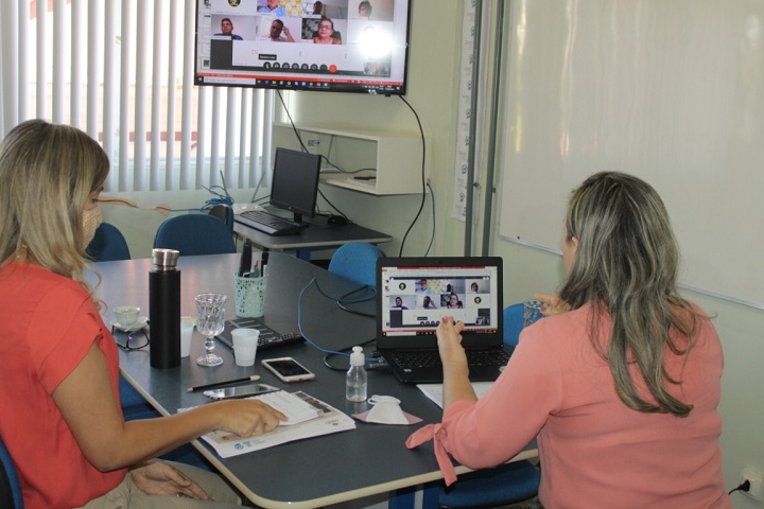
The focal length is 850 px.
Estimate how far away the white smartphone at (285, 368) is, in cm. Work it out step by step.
Opposite edges: (261, 362), (315, 377)
True size across the line of sight ≈ 14.5 cm
Apparent size = √((315 - 261)² + (377 - 362)²) = 56 px
Distance from the camera = focal length × true size / apparent size = 850 × 14.5 / 56 = 220.1 cm
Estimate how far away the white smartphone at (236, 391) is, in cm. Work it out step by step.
Opposite edges: (205, 396), (274, 386)
True size across the line of sight ≈ 16.5 cm
Apparent size = √((274 - 205)² + (396 - 386)²) = 70 px
Distance from the camera = focal length × true size / apparent size = 850 × 16.5 / 70 = 200.4 cm
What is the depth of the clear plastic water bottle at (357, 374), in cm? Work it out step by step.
Opposite edges: (356, 346), (356, 402)
True size across the line of sight ≈ 13.5 cm
Apparent size = 402 - 346 = 56 px
Distance from the camera = focal length × true size / apparent size = 850 × 13.5 / 56 = 204.9 cm
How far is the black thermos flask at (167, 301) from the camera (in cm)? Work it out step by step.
Opposite edges: (165, 248), (165, 368)
True size across the line of sight ≈ 31.1 cm
Apparent size = 368 - 248 = 120 px
Distance from the camera = focal length × true size / apparent size = 850 × 31.1 / 120 = 220.3 cm
